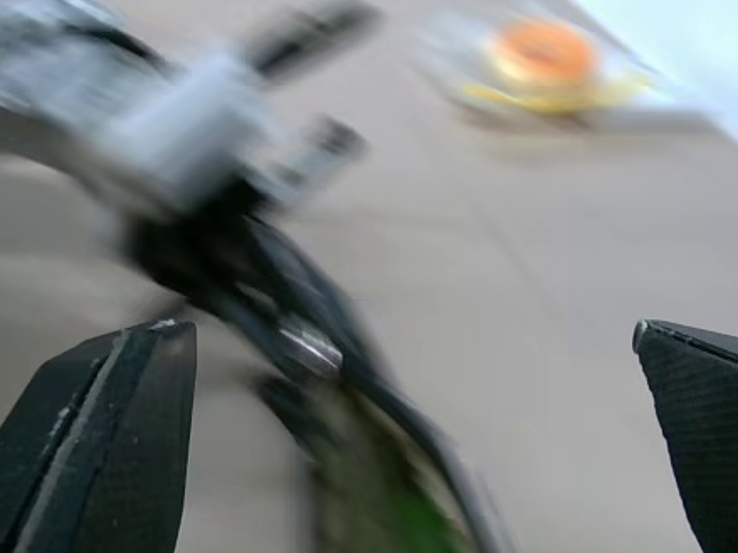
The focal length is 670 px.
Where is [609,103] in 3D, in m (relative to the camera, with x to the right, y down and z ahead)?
(0.220, -0.159, 0.613)

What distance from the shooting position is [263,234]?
0.250 metres

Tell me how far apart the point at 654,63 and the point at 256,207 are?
686 mm

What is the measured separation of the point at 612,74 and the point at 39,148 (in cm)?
55.1

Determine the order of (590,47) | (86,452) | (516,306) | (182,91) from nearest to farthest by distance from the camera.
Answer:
(86,452) → (182,91) → (516,306) → (590,47)

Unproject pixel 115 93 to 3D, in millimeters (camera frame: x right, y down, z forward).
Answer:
(-87, -63, 222)

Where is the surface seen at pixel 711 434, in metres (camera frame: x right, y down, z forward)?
(0.044, 0.020, 0.086)

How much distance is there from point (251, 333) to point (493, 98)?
36.1 cm

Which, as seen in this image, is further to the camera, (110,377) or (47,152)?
(47,152)

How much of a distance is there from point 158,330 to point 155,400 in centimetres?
1.1

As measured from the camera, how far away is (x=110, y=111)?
0.711 ft

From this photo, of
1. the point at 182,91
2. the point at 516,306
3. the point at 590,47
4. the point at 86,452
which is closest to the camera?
the point at 86,452

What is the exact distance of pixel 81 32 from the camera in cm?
23.9

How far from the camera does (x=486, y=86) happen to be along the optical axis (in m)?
0.562

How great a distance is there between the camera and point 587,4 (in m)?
0.852

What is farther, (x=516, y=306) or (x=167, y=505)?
(x=516, y=306)

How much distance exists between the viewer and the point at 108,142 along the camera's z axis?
209 millimetres

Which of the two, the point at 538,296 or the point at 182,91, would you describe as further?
the point at 538,296

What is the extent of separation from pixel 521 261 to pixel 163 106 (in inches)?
11.41

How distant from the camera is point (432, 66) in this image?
0.600 metres

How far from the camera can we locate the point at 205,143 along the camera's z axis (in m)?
0.207

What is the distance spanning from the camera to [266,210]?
0.253 metres

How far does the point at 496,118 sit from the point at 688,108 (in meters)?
0.258
